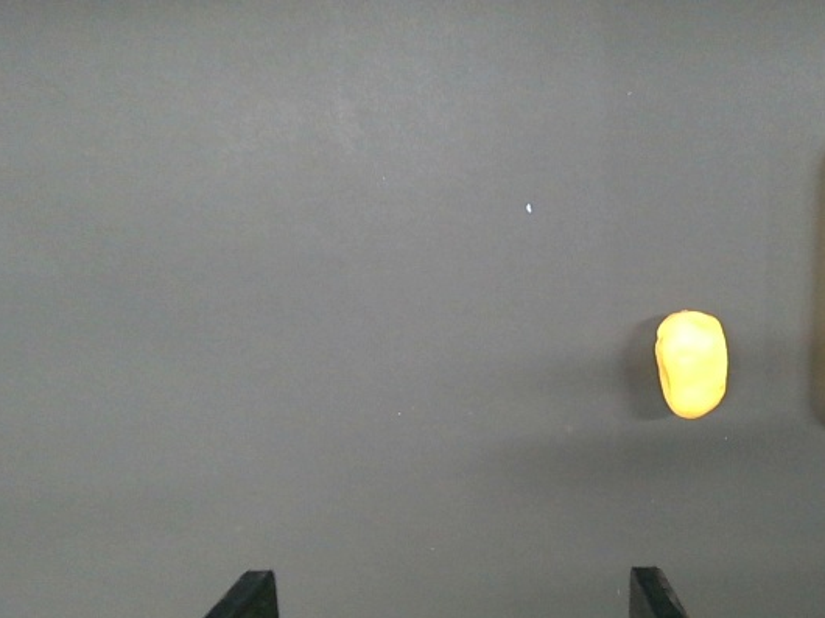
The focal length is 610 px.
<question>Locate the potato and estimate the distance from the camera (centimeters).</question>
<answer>x=691, y=361, 49 cm</answer>
